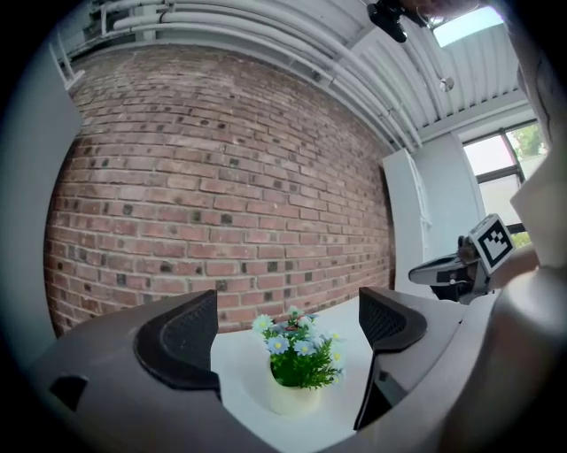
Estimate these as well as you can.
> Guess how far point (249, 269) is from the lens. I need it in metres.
0.472 m.
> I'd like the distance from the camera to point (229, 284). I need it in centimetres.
43.0 cm.
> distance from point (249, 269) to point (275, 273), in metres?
0.106 m.
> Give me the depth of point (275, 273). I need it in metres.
0.517 m.
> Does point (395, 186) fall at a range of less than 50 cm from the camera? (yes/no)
No.
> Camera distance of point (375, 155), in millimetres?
1185 mm.
